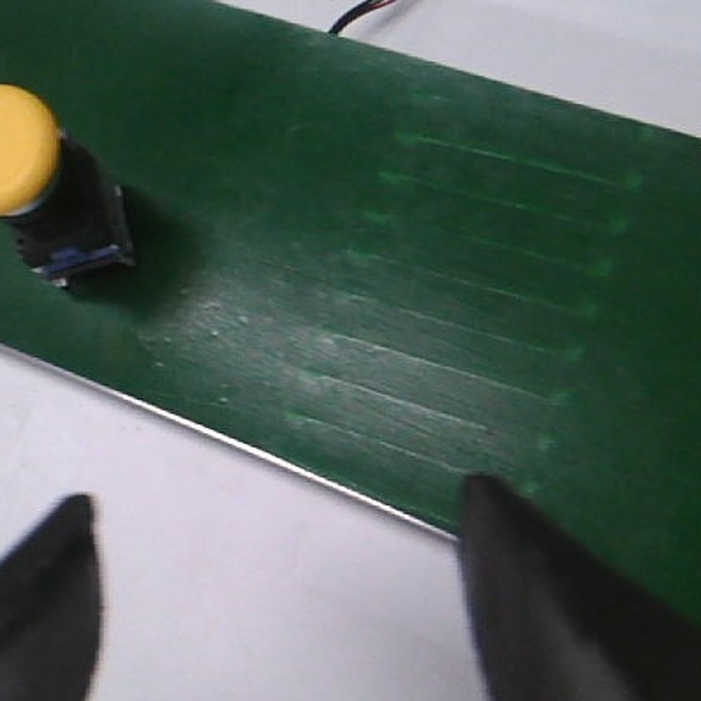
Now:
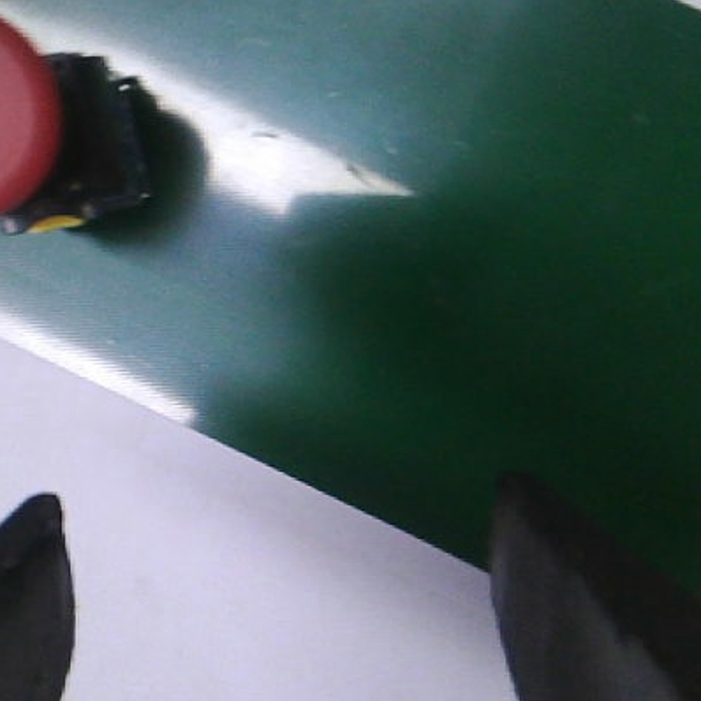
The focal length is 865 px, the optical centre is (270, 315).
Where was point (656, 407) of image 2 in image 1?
out of view
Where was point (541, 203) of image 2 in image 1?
[635, 289]
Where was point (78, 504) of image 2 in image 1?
[234, 631]
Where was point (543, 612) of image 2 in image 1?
on the gripper
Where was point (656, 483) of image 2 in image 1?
out of view
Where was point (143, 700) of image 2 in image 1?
out of view
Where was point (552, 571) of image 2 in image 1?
on the gripper
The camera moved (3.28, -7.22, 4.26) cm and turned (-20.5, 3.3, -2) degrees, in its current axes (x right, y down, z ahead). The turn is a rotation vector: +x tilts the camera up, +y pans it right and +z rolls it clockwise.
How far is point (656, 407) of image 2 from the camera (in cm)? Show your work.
In image 1: out of view, so can't triangulate
Depth ≈ 21.7 cm
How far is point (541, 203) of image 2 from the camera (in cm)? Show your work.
In image 1: (635, 289)
Lens distortion: small
Corrected for the turn = (635, 289) rotated by (20.5, -3.3, 2) degrees = (609, -21)
Shift in y = -21 - 203 = -224 px
Pixels from centre = -21 - 315 = -336 px
Depth = (focal length · move down - pixels from centre · move ahead) / shift = (865 · (-7.22) - (-336) · 4.26) / (-224) = (-6245.3 - (-1431.36)) / (-224) = -4813.94 / (-224) = 21.5 cm
